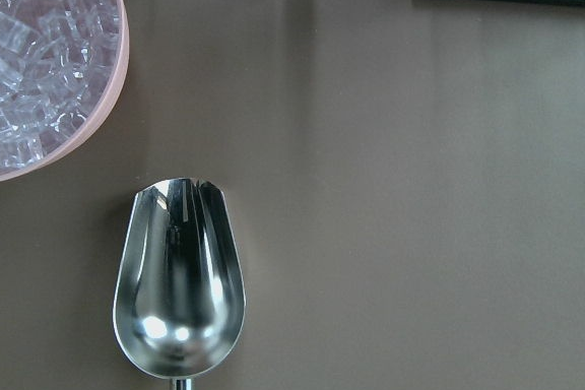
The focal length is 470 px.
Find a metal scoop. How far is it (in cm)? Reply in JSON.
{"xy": [180, 288], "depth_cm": 35.6}
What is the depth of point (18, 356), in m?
0.380
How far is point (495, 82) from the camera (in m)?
0.391
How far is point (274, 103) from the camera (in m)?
0.392
